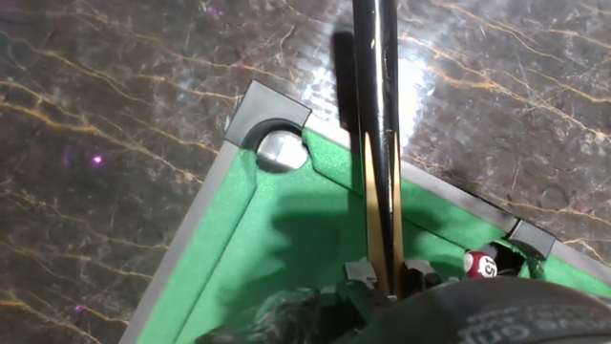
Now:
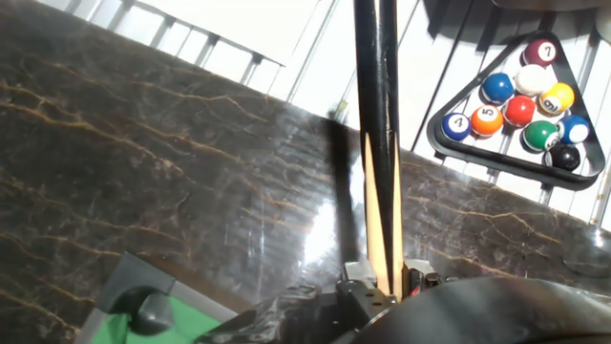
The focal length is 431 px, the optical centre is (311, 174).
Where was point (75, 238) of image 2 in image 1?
[173, 77]
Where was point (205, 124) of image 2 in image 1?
out of view
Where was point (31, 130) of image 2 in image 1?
out of view
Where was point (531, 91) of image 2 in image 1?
out of view
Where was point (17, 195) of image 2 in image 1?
[102, 30]
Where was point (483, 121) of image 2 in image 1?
out of view
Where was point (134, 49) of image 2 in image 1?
out of view
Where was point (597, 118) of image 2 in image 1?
out of view
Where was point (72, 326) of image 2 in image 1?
[181, 170]
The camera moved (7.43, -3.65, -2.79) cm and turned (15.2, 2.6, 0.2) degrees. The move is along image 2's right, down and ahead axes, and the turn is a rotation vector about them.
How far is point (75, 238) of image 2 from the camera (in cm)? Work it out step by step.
Match in image 1: (173, 77)
Lens distortion: small
With the camera's turn undone = (173, 77) rotated by (-15.2, -2.6, -0.2) degrees = (154, 193)
Parallax in x = 154 - 75 = 79 px
Pixels from centre = 154 - 311 = -157 px
Depth = (focal length × move right - pixels from centre × move ahead) / parallax = (431 × 7.43 - (-157) × (-2.79)) / 79 = (3202.33 - 438.03) / 79 = 2764.3 / 79 = 35.0 cm
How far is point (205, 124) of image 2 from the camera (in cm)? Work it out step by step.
Match in image 1: out of view, so can't triangulate
Depth by eye ≈ 37.3 cm
